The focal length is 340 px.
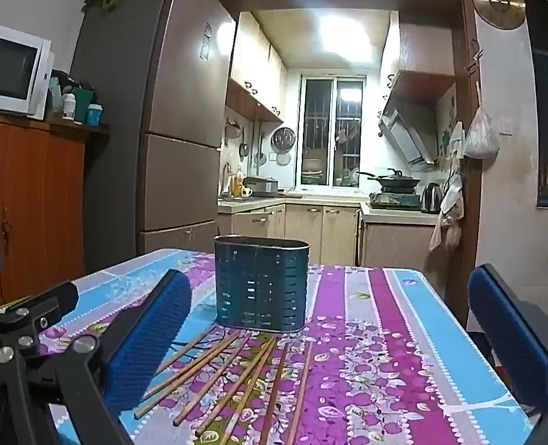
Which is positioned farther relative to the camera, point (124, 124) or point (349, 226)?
point (349, 226)

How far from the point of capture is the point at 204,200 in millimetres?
1519

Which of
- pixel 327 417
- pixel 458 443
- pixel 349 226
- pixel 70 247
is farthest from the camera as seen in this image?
pixel 349 226

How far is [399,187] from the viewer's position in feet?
7.83

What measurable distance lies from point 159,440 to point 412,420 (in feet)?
0.82

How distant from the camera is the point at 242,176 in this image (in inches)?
135.77

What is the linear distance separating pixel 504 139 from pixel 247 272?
1.55 meters

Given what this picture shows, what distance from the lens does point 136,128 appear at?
3.684 feet

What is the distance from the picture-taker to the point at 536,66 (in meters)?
1.32

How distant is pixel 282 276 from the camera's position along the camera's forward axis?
1.643ft

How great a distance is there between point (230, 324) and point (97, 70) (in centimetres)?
125.2

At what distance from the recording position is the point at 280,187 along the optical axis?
3.87 metres

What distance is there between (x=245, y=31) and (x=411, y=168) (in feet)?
6.33

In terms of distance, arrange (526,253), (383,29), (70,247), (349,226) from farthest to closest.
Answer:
(349,226) → (383,29) → (526,253) → (70,247)

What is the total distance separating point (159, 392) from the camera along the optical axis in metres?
0.33

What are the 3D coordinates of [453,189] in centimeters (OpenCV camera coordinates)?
(92.5, -15.5, 155.2)

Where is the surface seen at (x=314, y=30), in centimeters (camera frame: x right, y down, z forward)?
(31.6, -172.3, 265.8)

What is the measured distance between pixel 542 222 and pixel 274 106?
2.69m

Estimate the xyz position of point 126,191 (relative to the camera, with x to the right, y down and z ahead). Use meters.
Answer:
(-0.549, -0.098, 1.155)

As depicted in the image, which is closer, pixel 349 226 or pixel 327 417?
pixel 327 417

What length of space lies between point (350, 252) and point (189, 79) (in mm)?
2521

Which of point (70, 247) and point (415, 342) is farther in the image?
point (70, 247)

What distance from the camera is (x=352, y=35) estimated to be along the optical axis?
2636mm
